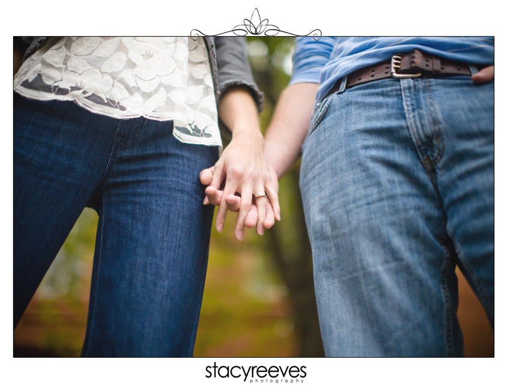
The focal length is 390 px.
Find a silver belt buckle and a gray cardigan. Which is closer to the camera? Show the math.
Silver belt buckle: pixel (398, 65), depth ~ 63.0 cm
Gray cardigan: pixel (221, 68), depth ~ 84.4 cm
Depths: 63.0 < 84.4
Closer: silver belt buckle
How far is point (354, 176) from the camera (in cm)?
62.5
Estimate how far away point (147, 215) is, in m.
0.67
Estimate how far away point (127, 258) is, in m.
0.65
